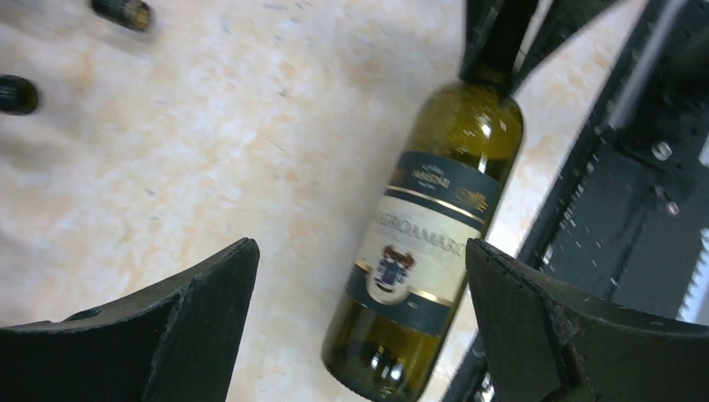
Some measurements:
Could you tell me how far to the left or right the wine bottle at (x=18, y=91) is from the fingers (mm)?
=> 249 mm to the left
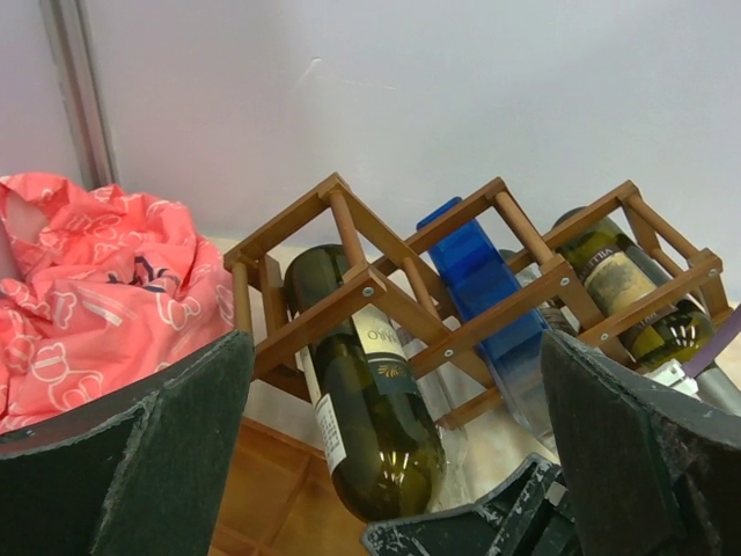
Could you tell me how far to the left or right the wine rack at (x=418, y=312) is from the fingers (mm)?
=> 17 mm to the right
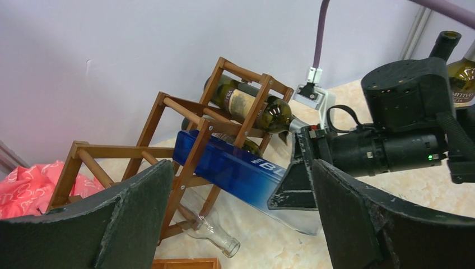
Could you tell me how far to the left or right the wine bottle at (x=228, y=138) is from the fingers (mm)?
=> 25 mm to the left
